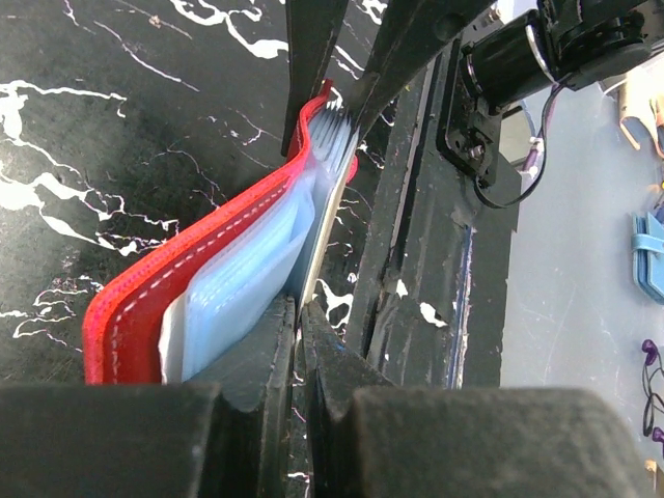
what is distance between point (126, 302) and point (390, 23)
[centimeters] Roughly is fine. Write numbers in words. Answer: Twelve centimetres
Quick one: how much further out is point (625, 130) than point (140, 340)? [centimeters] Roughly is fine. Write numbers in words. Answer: Sixty centimetres
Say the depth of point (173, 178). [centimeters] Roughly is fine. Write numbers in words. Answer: Twenty-one centimetres
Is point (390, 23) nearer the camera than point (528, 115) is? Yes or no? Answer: Yes
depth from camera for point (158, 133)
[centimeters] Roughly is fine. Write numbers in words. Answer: Twenty-one centimetres
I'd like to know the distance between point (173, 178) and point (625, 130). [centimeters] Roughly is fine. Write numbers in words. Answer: Seventy centimetres
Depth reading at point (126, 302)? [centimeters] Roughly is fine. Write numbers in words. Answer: Eight centimetres
